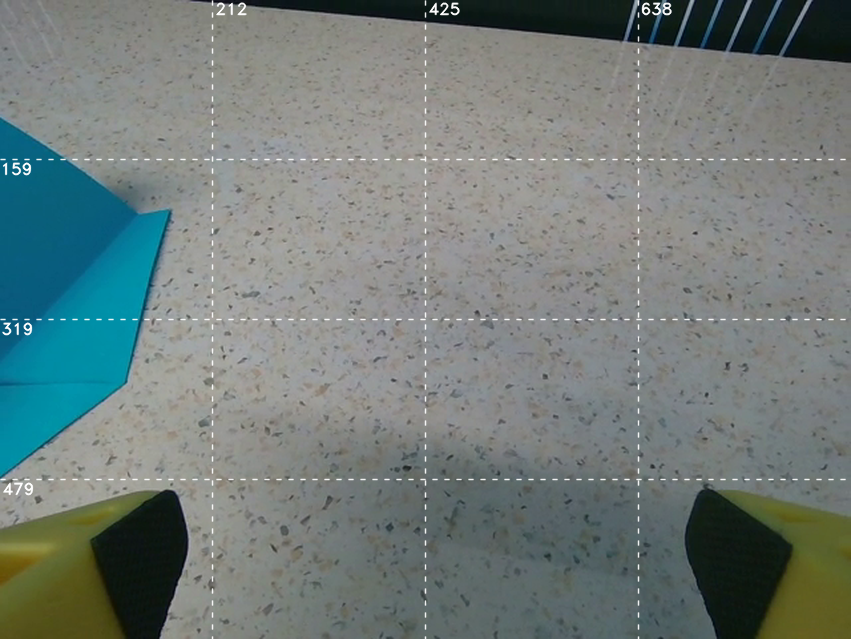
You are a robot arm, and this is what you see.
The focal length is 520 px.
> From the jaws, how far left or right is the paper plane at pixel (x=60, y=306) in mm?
left 156mm
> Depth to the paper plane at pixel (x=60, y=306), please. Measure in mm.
217mm
